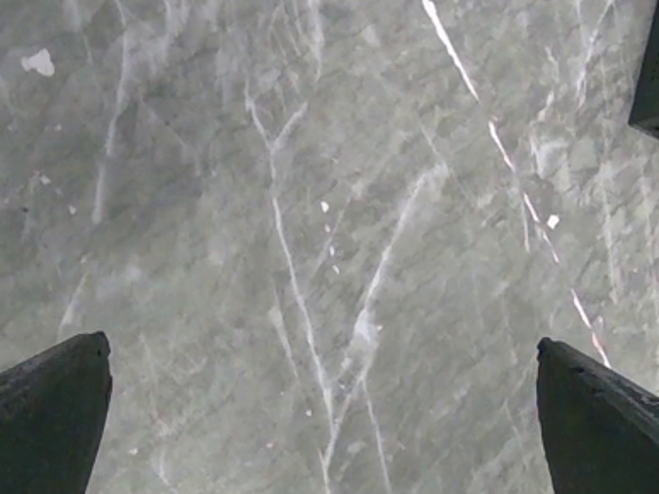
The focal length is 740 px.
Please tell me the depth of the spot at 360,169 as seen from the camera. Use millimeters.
Approx. 353 millimeters
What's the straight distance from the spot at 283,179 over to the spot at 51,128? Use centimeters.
Approx. 10.1 centimeters
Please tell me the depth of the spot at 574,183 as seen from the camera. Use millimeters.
Approx. 394 millimeters
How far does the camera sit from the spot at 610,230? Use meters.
Approx. 0.401 meters
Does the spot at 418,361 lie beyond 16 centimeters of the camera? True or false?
True
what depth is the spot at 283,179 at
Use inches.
Approx. 13.4 inches
